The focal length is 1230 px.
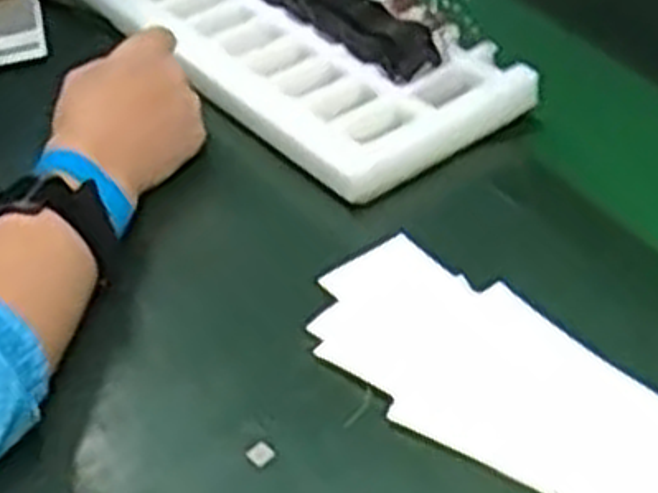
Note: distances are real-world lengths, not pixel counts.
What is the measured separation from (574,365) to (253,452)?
0.16 meters

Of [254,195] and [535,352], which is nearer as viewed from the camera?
[535,352]

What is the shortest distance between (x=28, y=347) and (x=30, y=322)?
0.03 m

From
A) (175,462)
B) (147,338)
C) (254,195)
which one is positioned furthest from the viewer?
(254,195)

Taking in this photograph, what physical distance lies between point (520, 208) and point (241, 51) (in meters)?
0.22

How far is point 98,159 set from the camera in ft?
2.22

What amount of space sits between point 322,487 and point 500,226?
0.646 ft

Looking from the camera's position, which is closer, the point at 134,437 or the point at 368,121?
the point at 134,437

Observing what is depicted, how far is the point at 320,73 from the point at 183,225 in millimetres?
138

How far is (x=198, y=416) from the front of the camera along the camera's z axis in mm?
605

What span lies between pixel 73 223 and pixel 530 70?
30.4 cm

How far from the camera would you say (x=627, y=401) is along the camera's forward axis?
0.59m

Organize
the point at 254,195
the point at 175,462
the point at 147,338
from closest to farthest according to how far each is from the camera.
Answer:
the point at 175,462 < the point at 147,338 < the point at 254,195

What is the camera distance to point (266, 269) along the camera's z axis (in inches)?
26.59

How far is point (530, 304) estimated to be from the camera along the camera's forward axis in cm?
63.2

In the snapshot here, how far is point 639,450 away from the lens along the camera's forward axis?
0.56m

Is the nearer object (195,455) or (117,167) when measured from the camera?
(195,455)

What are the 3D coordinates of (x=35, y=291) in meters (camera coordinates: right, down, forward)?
(-0.148, 0.022, 0.618)

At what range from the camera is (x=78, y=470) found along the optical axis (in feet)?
1.90

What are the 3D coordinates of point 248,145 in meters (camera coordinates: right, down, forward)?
(-0.050, -0.062, 0.757)

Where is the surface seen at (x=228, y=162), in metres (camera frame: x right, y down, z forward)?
(-0.062, -0.052, 0.756)

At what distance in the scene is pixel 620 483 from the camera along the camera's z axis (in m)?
0.55

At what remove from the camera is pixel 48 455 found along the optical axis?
587 mm
